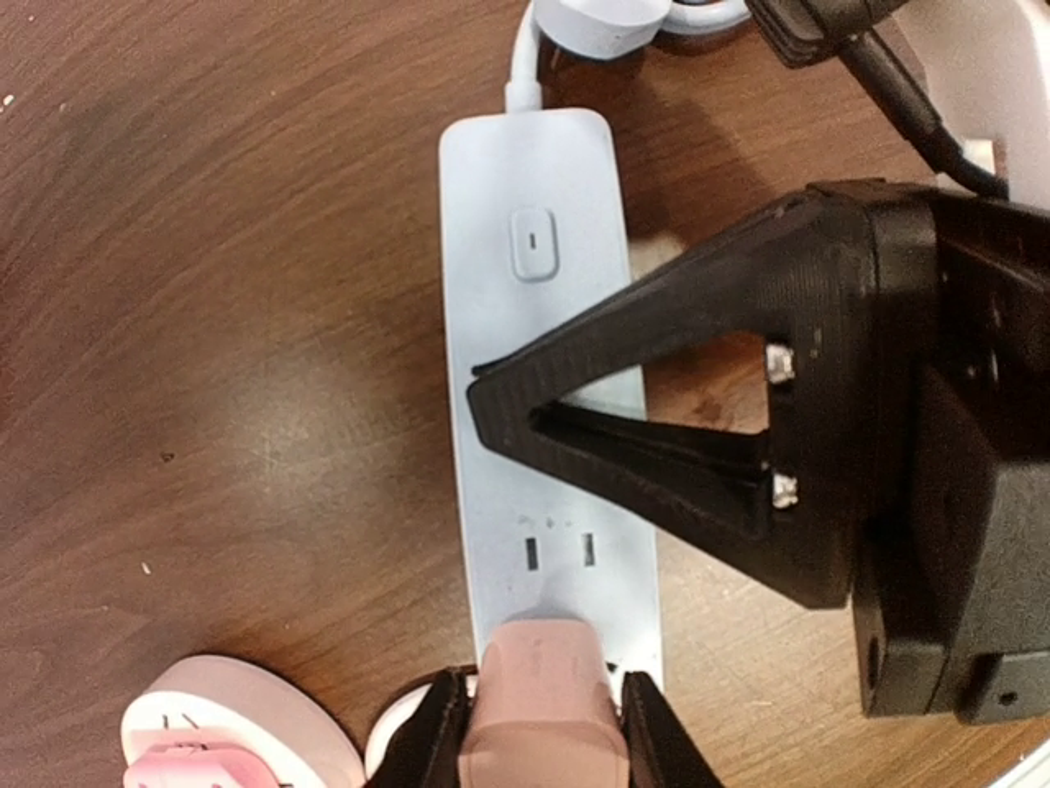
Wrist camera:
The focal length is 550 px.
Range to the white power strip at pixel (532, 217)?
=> 124 mm.
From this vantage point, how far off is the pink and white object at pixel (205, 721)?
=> 144 mm.
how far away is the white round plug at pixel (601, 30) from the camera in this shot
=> 118 mm.
